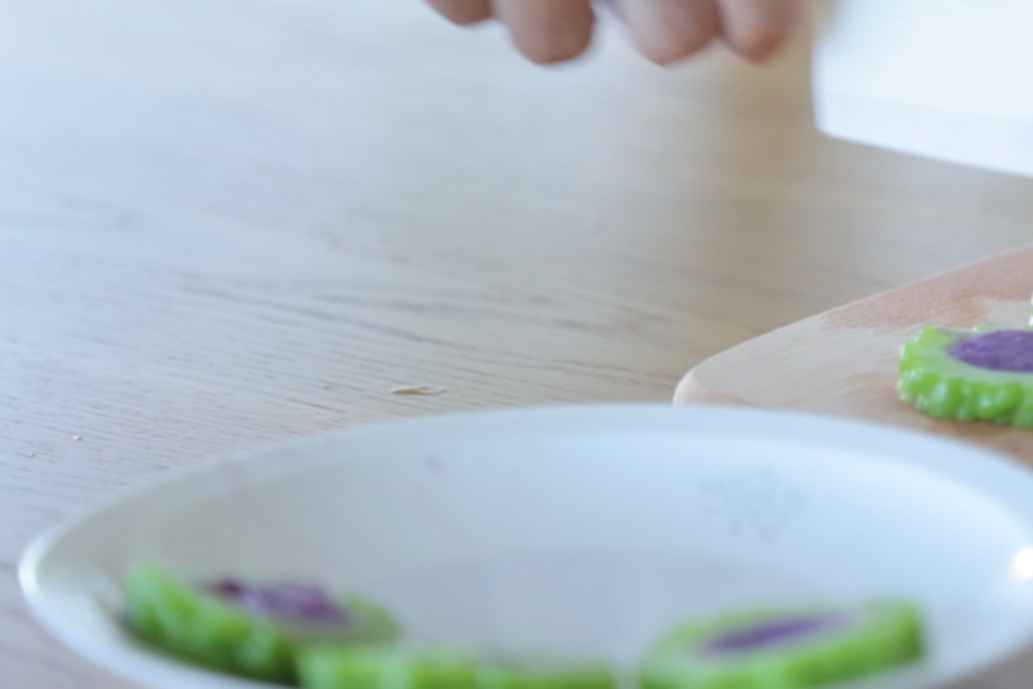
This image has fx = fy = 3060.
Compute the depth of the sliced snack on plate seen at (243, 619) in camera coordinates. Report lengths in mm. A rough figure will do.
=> The image puts the sliced snack on plate seen at (243, 619) at a depth of 505mm.
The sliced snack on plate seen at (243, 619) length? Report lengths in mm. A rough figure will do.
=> Tip to tip, the sliced snack on plate seen at (243, 619) measures about 45mm.
